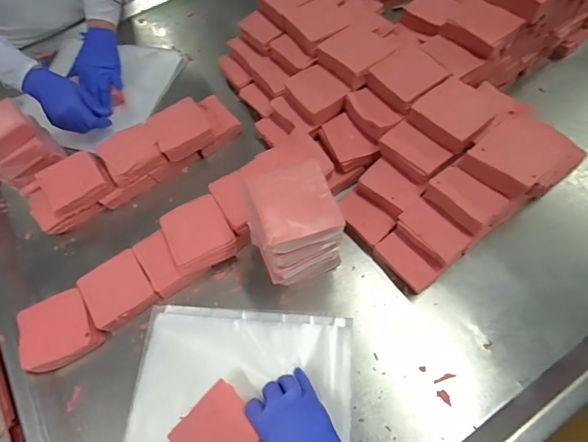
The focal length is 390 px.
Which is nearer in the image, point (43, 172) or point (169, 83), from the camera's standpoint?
point (43, 172)

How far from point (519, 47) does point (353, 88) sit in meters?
0.289

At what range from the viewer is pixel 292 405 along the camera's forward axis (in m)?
0.466

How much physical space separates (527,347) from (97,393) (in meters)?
0.592

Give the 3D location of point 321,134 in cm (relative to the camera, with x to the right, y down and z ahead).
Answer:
(4.5, -14.2, 64.7)

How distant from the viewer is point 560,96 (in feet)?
2.373

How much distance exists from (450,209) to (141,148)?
1.624 ft

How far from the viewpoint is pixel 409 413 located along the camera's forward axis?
19.50 inches

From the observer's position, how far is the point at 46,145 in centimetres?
66.6

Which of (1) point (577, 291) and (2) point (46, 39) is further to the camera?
(2) point (46, 39)

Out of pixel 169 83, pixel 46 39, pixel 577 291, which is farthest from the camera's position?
pixel 46 39

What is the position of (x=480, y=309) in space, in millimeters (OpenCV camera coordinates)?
(266, 126, 556)

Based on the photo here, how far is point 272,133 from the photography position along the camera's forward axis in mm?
674

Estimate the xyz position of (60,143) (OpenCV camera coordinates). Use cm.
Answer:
(-44.6, -14.7, 74.5)

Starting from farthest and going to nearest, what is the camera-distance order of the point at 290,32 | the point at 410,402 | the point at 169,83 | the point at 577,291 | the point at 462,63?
the point at 169,83
the point at 290,32
the point at 462,63
the point at 577,291
the point at 410,402

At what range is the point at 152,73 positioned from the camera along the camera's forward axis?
0.839 metres

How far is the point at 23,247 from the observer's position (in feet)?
2.144

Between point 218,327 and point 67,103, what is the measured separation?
0.465 metres

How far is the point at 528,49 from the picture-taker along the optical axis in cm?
66.9

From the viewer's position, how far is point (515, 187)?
1.613 feet

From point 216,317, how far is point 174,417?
0.137 meters

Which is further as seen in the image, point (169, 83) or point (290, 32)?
point (169, 83)

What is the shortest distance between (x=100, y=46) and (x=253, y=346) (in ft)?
2.189
